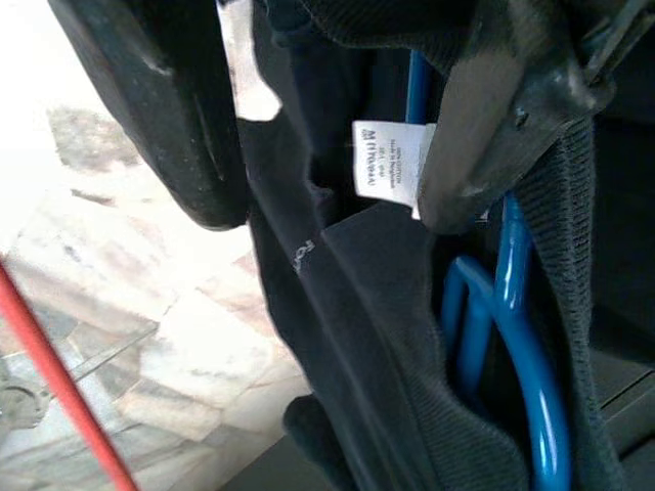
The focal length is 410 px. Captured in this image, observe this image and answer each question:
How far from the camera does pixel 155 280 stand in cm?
89.5

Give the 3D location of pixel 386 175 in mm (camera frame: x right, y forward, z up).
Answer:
(18, 122, 23)

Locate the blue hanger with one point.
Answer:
[517, 339]

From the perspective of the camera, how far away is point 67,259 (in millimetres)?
811

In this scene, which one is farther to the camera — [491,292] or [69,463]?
[69,463]

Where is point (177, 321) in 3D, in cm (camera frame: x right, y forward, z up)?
(-35.2, 97.2, -16.6)

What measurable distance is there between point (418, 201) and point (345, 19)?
47 mm

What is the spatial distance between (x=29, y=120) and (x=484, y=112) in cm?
80.4

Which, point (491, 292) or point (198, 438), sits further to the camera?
point (198, 438)

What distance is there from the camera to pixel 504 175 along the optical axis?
0.234 feet

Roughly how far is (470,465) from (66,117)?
0.79 m

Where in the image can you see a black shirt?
(338, 308)

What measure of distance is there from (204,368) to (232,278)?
0.948ft

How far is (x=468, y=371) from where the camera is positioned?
11.5cm

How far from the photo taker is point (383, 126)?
0.12 m

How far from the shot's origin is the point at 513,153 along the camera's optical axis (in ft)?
0.22

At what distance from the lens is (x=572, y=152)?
0.233 feet

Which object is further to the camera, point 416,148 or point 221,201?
point 416,148

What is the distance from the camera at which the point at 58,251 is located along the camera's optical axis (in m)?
0.80
